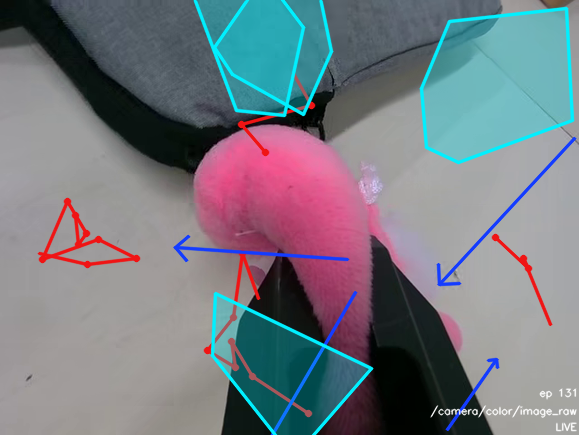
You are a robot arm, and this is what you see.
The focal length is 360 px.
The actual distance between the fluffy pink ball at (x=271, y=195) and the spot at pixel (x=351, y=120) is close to 155 mm.
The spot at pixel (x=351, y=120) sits 212 mm from the camera.
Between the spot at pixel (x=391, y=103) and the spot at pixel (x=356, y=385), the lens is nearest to the spot at pixel (x=356, y=385).
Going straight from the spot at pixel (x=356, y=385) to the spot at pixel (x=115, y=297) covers 113 mm.
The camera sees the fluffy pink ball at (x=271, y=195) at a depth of 71 mm.
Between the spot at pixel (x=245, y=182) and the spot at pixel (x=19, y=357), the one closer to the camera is the spot at pixel (x=245, y=182).
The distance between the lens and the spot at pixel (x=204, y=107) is 138 mm.
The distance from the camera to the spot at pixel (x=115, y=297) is 138 mm.
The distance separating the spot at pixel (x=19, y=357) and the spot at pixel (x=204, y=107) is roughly 110 mm.
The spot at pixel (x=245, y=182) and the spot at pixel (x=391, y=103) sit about 180 mm from each other.
